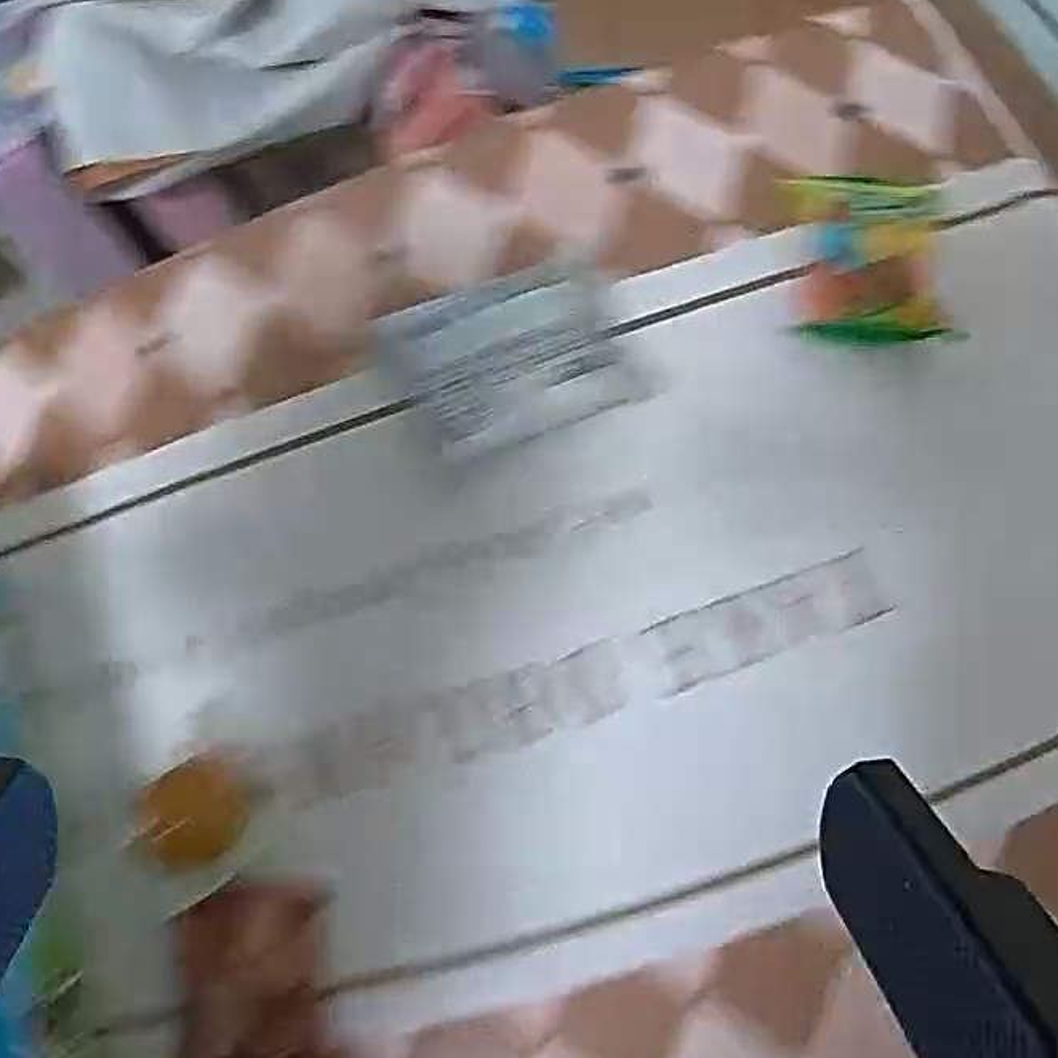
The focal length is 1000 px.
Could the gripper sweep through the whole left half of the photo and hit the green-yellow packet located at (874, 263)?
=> No.
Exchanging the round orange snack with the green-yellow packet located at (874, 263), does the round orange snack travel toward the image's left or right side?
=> Right.
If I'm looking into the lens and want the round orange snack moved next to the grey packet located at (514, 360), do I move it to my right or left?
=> Left.
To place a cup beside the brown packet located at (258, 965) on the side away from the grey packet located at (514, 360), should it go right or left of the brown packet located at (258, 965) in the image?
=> Left.
